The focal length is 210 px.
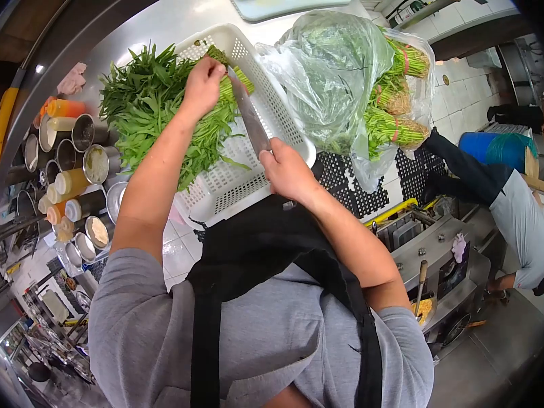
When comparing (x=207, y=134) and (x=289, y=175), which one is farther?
(x=207, y=134)

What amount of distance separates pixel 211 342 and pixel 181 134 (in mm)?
351

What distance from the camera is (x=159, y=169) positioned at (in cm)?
33.5

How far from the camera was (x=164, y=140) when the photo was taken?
1.127 ft

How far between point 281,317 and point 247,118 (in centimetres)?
38.1

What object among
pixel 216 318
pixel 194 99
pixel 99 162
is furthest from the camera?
pixel 99 162

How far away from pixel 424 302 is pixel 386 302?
0.840 metres

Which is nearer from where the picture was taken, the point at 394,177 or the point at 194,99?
the point at 194,99

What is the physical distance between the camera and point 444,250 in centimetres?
81.9

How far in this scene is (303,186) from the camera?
35.0 centimetres

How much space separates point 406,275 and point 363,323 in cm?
84.0

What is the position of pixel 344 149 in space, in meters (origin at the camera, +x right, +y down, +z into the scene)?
(0.164, -0.120, 0.440)

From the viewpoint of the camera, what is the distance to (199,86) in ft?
1.106

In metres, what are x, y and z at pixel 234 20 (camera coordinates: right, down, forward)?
(-0.102, -0.555, 0.442)

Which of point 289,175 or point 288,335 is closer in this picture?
point 288,335

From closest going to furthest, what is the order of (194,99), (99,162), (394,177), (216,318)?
(216,318) < (194,99) < (99,162) < (394,177)

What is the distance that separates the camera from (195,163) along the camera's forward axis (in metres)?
0.489

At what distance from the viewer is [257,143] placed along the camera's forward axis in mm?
425

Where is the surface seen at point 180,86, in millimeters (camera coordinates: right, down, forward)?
(-202, -265, 384)

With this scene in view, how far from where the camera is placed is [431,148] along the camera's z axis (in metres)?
1.450

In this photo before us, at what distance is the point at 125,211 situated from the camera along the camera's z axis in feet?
0.966

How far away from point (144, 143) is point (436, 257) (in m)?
1.290

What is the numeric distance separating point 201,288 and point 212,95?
33.5 cm
